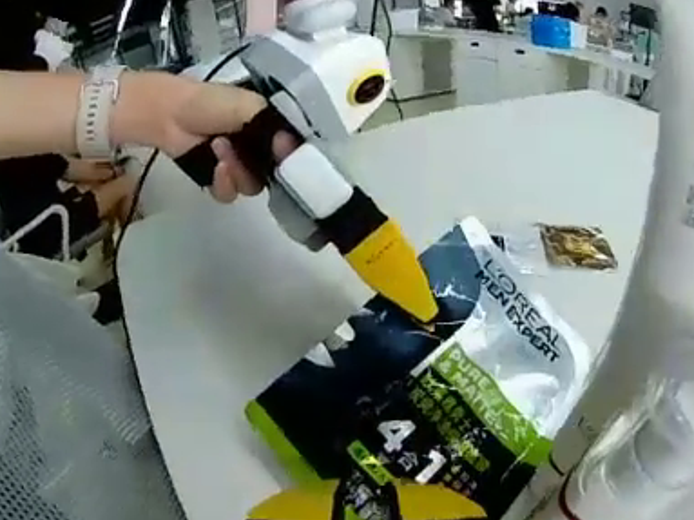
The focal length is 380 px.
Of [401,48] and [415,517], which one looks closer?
[415,517]

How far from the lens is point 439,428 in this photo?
0.503 ft

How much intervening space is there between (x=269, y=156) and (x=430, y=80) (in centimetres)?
367.3

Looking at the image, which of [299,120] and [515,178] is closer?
[299,120]

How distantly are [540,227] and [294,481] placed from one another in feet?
0.873

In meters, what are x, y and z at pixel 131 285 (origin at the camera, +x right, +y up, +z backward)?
(-0.188, -0.016, -0.295)

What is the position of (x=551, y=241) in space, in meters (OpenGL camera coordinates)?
(0.162, 0.019, -0.273)

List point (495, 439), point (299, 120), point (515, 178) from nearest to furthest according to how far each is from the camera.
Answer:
point (495, 439) → point (299, 120) → point (515, 178)

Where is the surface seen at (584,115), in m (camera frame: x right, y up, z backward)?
(0.438, 0.292, -0.586)

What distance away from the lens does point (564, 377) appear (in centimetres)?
16.4

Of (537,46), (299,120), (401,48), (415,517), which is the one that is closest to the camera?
(415,517)

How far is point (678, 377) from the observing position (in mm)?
46

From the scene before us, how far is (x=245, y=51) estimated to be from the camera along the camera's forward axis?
190 mm

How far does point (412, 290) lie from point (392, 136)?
38.6cm

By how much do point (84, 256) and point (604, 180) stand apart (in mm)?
1623

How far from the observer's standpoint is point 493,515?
0.122 meters

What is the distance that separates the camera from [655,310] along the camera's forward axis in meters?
0.063

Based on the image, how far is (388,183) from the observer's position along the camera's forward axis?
1.235 feet

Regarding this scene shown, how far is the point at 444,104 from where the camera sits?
315.7 centimetres

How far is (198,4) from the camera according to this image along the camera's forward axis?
3944 millimetres

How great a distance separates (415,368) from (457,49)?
304.6 cm

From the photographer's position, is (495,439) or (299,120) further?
(299,120)

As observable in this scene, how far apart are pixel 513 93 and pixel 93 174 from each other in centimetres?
254.1
